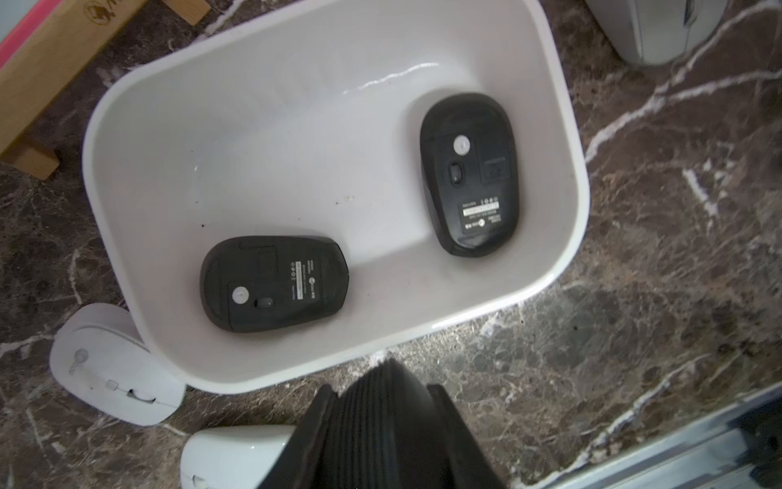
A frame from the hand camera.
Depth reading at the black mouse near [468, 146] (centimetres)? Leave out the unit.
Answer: 17
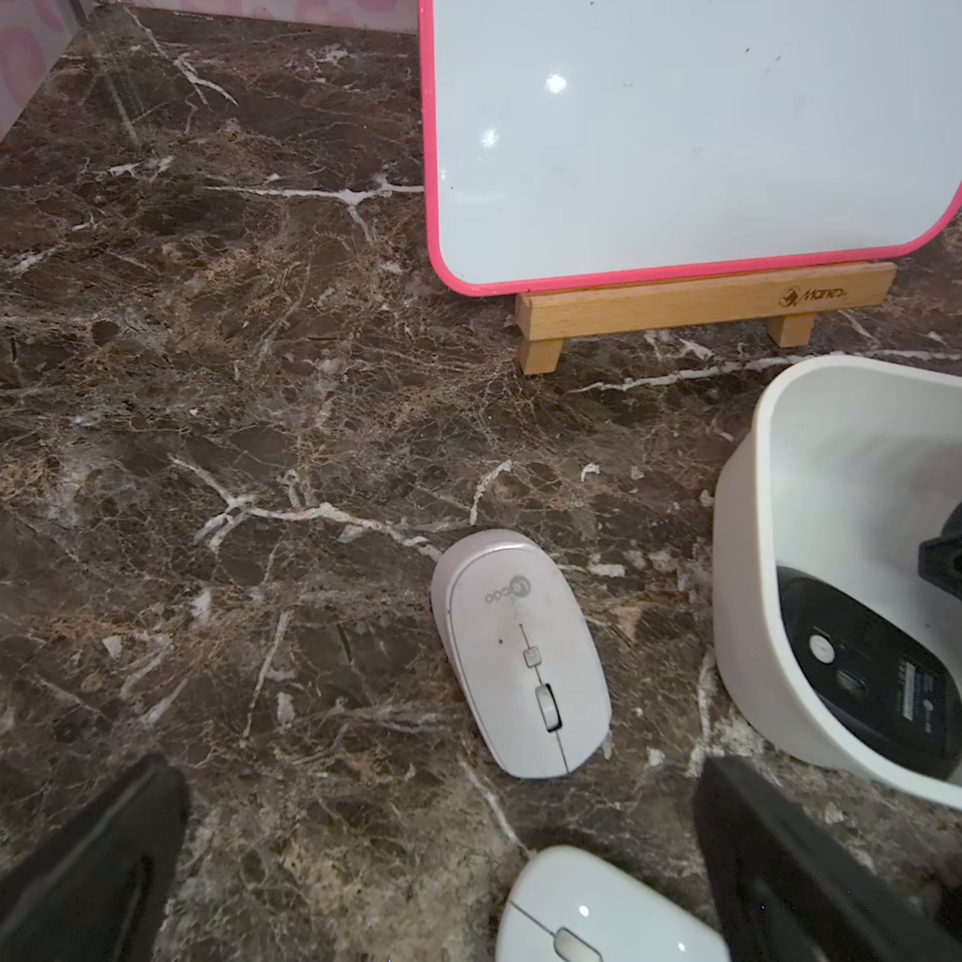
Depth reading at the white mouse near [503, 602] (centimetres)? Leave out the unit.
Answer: 22
